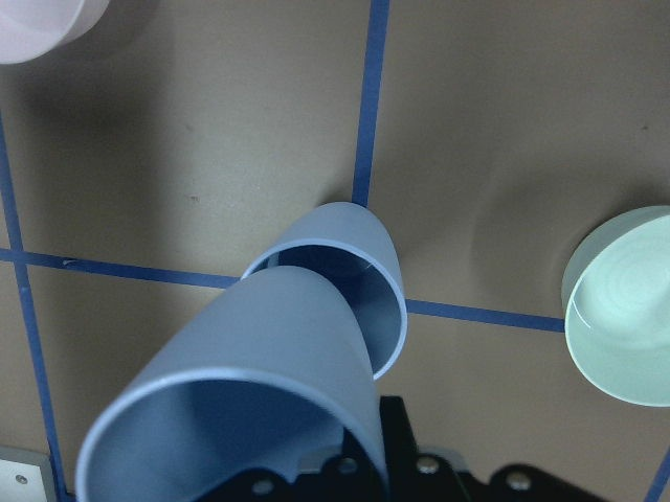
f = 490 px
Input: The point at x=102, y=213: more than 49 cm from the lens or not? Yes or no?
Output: No
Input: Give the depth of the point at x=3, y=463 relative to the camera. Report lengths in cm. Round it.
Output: Around 41 cm
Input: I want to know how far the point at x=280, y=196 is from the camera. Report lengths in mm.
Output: Around 306 mm
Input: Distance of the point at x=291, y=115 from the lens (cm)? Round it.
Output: Around 29 cm
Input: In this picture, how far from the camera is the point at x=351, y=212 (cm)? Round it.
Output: Around 27 cm
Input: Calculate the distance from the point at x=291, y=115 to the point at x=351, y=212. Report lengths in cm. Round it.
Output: Around 7 cm
